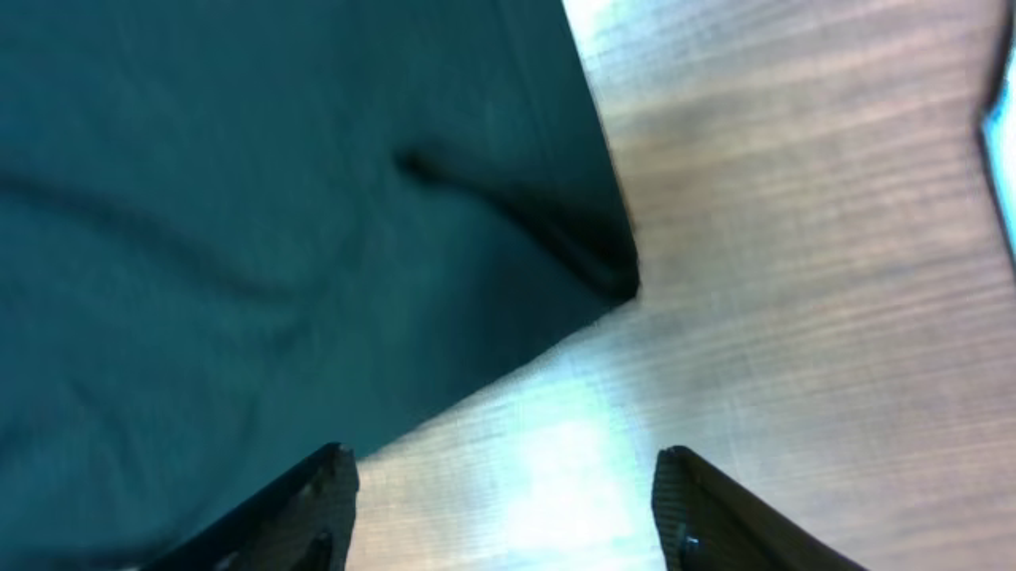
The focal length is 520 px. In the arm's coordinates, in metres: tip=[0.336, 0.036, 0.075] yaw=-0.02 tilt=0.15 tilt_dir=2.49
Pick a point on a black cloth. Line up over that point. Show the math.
Black cloth: pixel (265, 300)
Going straight down, the gripper lands at: (535, 304)
Gap right in the image: about -0.099 m
Gap up in the image: about -0.004 m
Image right, in the arm's axes = (cos(yaw), sin(yaw)) = (cos(-0.02), sin(-0.02)) = (1.000, -0.020)
Image up, in the arm's axes = (-sin(yaw), cos(yaw)) = (0.020, 1.000)
Move = gap right * image right + gap up * image up = -0.099 * (1.000, -0.020) + (-0.004) * (0.020, 1.000) = (-0.099, -0.002) m
Goal = tip + move = (0.336, 0.036) + (-0.099, -0.002) = (0.237, 0.034) m
Distance to move = sqrt((-0.099)^2 + (-0.002)^2) = 0.099 m
Lined up before moving (within 0.02 m)? 0.099 >= 0.02, so no
